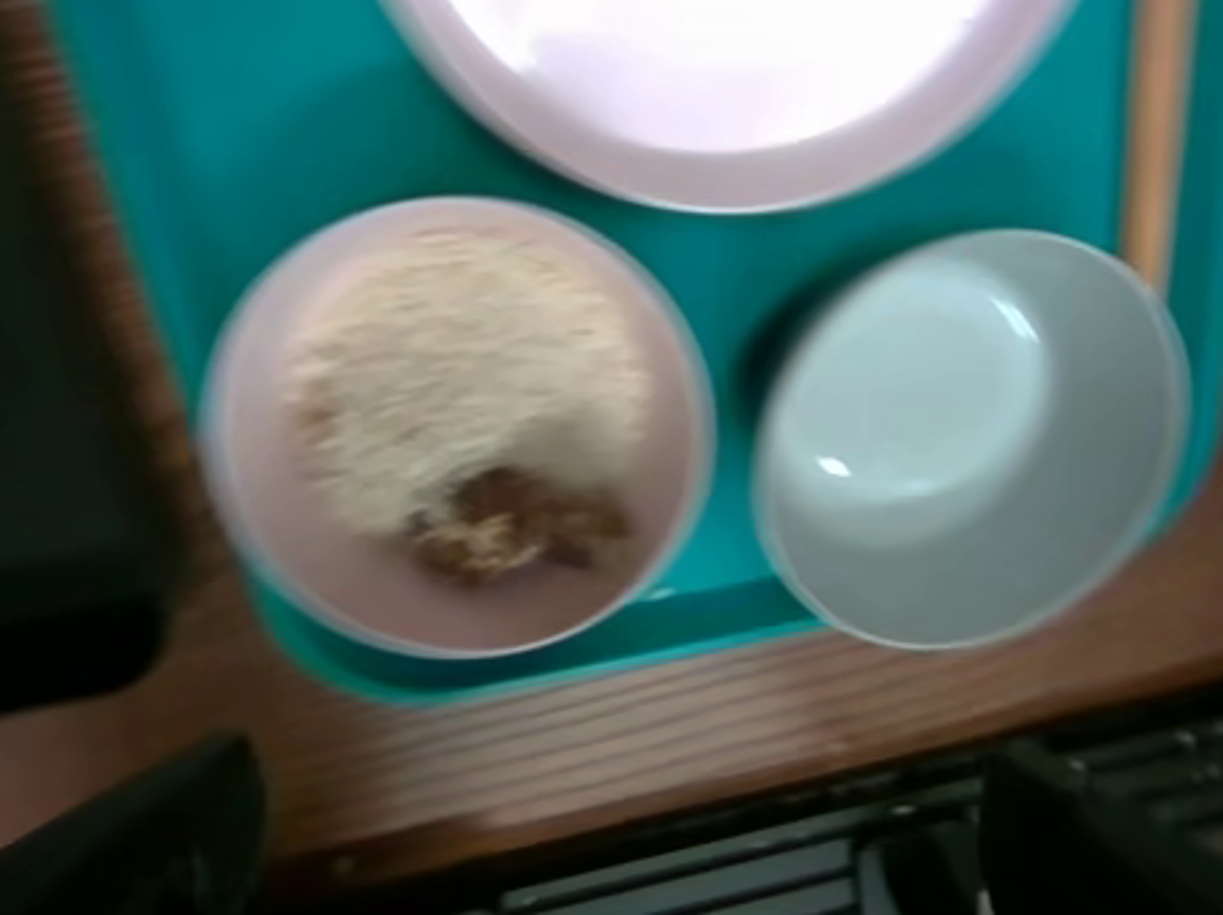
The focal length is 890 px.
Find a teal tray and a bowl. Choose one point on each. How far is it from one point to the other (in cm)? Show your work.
Teal tray: pixel (276, 123), depth ~ 22.7 cm
Bowl: pixel (341, 573), depth ~ 24.3 cm
Offset in the image plane ~ 11.8 cm
Depth offset = 24.3 - 22.7 = 1.6 cm
Total distance = sqrt(offset in the image plane**2 + depth offset**2) = sqrt(11.8**2 + 1.6**2) = 11.9 cm
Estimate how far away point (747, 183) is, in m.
0.236
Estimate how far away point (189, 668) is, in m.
0.283
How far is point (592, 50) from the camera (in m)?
0.228
